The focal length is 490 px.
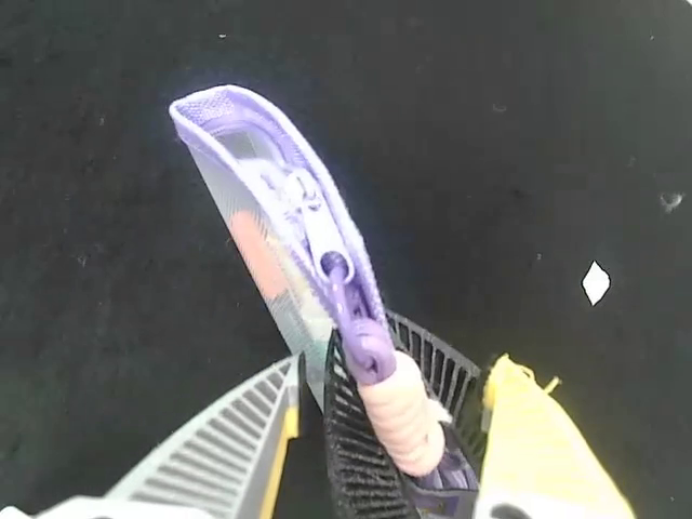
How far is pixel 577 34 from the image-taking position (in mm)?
400

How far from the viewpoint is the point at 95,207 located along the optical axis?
275 mm

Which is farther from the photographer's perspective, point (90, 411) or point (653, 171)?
point (653, 171)

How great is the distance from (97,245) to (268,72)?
146mm

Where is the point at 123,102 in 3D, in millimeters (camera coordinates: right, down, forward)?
(-120, -87, 280)

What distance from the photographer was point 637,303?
17.10 inches

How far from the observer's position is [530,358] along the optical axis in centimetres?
38.9

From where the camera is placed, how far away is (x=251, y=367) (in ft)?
1.006

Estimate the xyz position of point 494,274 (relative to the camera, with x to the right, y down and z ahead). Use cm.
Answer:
(12.2, 1.4, 37.5)

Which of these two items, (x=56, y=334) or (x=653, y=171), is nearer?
(x=56, y=334)

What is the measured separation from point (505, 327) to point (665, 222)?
0.652 ft

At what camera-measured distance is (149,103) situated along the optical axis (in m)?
0.285

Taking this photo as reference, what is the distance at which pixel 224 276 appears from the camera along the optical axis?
11.83 inches

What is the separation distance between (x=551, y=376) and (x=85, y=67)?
0.393 m

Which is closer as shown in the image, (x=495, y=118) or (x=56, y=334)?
(x=56, y=334)

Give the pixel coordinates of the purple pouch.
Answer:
(254, 205)

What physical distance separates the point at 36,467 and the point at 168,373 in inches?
3.23

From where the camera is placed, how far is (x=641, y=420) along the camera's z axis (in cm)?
43.9
